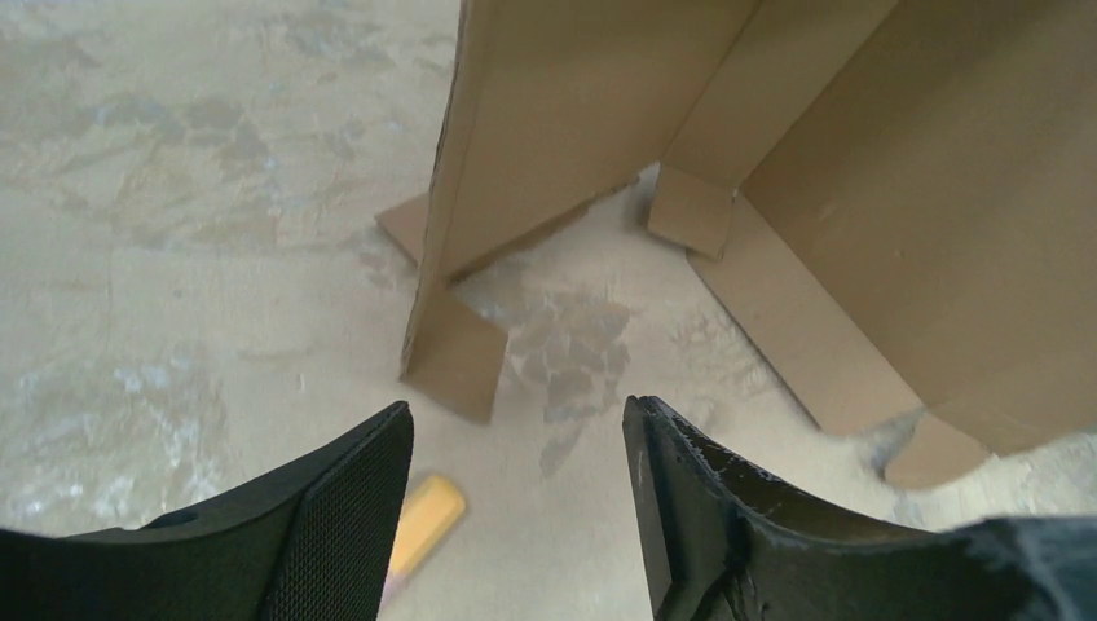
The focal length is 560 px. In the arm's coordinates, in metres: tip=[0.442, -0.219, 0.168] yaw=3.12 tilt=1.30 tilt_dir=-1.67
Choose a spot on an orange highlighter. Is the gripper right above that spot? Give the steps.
Orange highlighter: pixel (432, 511)
Going straight down, the gripper lands at: (452, 484)
Error right in the image: about -0.009 m
Error up in the image: about -0.013 m
Image right, in the arm's axes = (cos(yaw), sin(yaw)) = (cos(3.12), sin(3.12)) = (-1.000, 0.022)
Image up, in the arm's axes = (-sin(yaw), cos(yaw)) = (-0.022, -1.000)
Move = error right * image right + error up * image up = -0.009 * (-1.000, 0.022) + (-0.013) * (-0.022, -1.000) = (0.009, 0.013) m
New position = tip + move = (0.442, -0.219) + (0.009, 0.013) = (0.451, -0.206) m
Length of the move = sqrt(0.009^2 + 0.013^2) = 0.016 m
Lined up (within 0.02 m)? 0.016 < 0.02, so yes
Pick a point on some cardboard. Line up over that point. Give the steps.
Cardboard: pixel (866, 130)
Going straight down, the gripper lands at: (452, 484)
Error right in the image: about 0.191 m
Error up in the image: about 0.178 m
Image right, in the arm's axes = (cos(yaw), sin(yaw)) = (cos(3.12), sin(3.12)) = (-1.000, 0.022)
Image up, in the arm's axes = (-sin(yaw), cos(yaw)) = (-0.022, -1.000)
Move = error right * image right + error up * image up = 0.191 * (-1.000, 0.022) + 0.178 * (-0.022, -1.000) = (-0.195, -0.174) m
New position = tip + move = (0.442, -0.219) + (-0.195, -0.174) = (0.247, -0.393) m
Length of the move = sqrt((-0.195)^2 + (-0.174)^2) = 0.261 m
Lined up before moving (within 0.02 m)? 0.261 >= 0.02, so no
